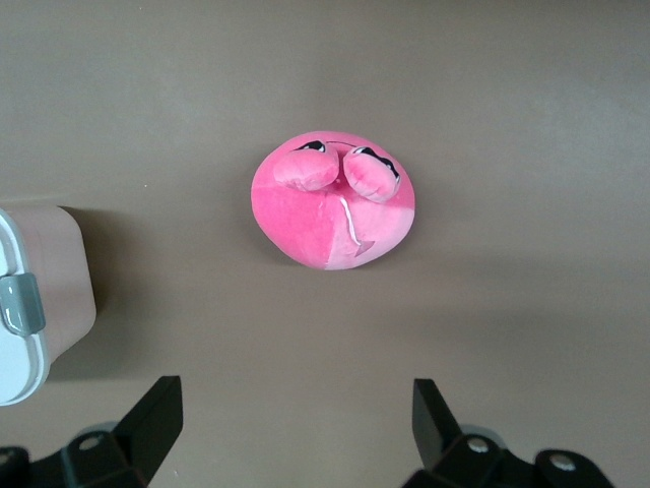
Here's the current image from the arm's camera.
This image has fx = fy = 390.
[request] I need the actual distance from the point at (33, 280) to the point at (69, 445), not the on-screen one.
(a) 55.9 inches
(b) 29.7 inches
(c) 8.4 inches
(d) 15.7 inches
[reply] d
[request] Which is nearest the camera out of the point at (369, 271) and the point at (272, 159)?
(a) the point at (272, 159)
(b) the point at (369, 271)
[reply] a
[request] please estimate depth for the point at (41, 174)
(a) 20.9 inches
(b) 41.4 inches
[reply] a
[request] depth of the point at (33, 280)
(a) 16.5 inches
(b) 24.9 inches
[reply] a
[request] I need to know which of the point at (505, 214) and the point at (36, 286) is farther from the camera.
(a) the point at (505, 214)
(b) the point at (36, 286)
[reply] a
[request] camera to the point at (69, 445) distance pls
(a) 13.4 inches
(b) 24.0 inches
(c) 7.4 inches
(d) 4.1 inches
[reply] d
